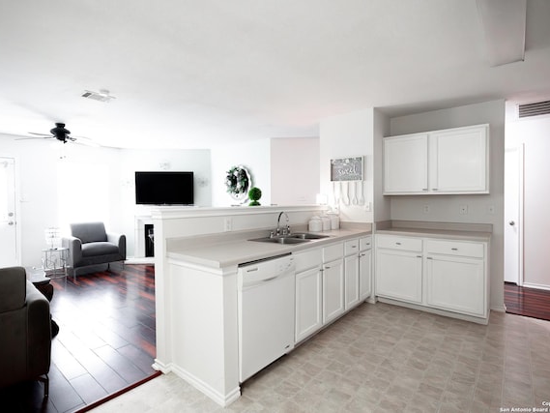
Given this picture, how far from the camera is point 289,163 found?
5.56 meters

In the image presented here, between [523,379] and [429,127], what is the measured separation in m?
2.84

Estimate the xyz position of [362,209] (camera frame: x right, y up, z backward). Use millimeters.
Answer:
(1112, -35, -3787)

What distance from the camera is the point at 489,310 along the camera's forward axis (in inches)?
132

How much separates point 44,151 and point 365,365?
6194 mm

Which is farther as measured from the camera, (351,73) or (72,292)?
(72,292)

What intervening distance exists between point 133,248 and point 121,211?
852mm

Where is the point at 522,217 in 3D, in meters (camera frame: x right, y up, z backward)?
(3.53, -0.15, -4.29)

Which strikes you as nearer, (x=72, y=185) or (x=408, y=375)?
(x=408, y=375)

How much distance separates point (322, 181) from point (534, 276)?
129 inches

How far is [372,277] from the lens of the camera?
3664 millimetres

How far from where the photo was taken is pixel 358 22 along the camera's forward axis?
1878 millimetres

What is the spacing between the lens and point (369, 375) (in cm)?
218

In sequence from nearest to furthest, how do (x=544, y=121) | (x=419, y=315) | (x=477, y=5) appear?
1. (x=477, y=5)
2. (x=419, y=315)
3. (x=544, y=121)

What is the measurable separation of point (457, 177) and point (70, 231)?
20.9 ft

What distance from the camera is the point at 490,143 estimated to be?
11.2ft

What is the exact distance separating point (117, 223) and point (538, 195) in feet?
24.4

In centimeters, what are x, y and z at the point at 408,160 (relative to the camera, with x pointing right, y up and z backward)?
(164, 57, -368)

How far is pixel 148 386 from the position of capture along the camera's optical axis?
2.07 meters

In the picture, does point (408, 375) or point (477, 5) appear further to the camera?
point (408, 375)

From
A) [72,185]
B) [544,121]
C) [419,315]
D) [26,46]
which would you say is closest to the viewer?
[26,46]

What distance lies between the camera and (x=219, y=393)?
1.90 m

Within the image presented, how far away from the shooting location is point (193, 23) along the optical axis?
188cm
